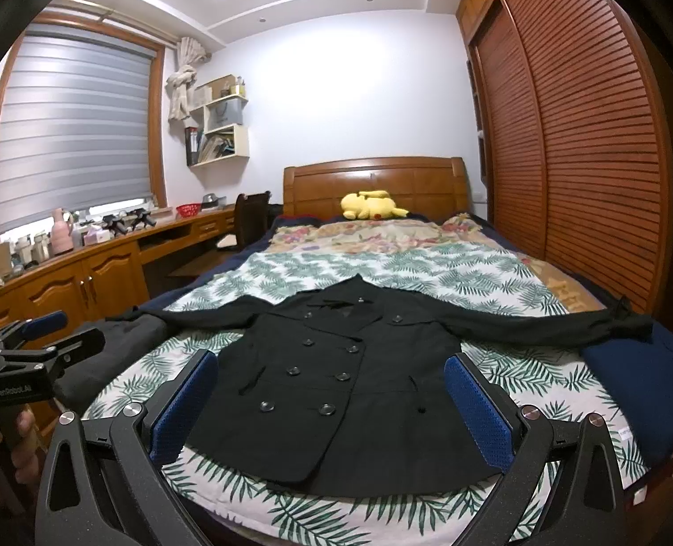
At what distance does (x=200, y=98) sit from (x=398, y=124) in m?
1.81

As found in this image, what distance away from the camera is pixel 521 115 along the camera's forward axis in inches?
37.23

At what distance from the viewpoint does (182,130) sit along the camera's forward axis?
1903mm

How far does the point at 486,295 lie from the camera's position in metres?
0.68

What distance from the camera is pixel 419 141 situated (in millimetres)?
1918

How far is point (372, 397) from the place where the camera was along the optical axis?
0.37m

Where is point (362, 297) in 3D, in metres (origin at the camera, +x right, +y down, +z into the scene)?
(0.071, 0.065, 0.734)

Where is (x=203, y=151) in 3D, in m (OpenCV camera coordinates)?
(-1.172, -1.076, 2.037)

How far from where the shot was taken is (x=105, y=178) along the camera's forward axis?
127.5cm

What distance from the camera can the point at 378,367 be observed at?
454 mm

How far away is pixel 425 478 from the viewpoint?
0.22 m

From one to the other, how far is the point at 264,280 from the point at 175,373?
0.56 meters

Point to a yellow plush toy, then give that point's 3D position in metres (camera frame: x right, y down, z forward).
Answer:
(372, 206), at (0.248, -0.460, 1.834)

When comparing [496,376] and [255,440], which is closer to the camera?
[255,440]

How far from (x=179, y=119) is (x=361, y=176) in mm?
1576

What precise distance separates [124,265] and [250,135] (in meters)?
1.61

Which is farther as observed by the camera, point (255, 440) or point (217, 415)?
point (217, 415)

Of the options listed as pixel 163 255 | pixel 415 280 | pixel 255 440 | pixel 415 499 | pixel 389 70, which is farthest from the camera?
pixel 389 70
